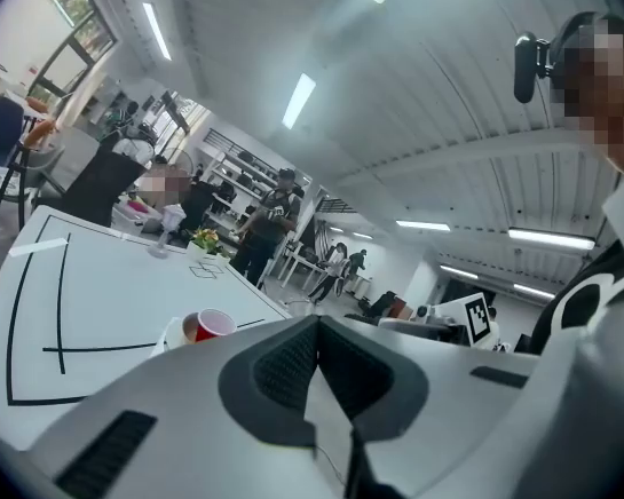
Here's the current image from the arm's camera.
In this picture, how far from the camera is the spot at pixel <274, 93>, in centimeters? 203.8 cm or so.
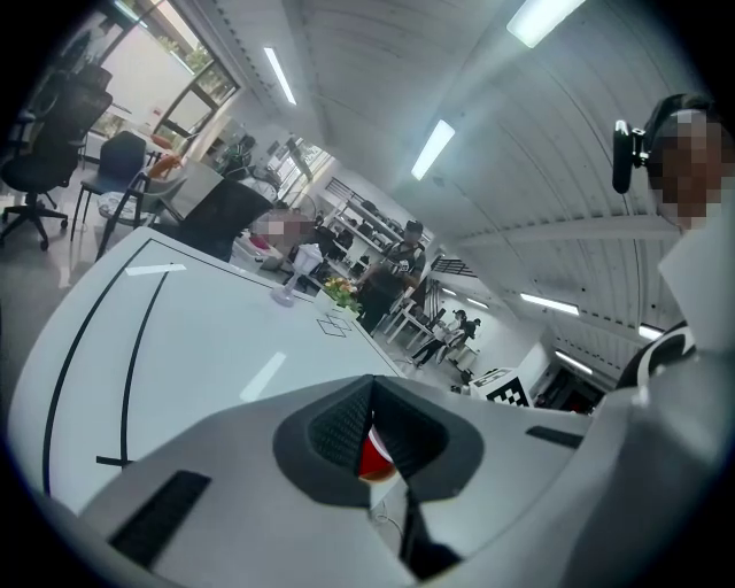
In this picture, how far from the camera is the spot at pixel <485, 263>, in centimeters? 349.5 cm or so.
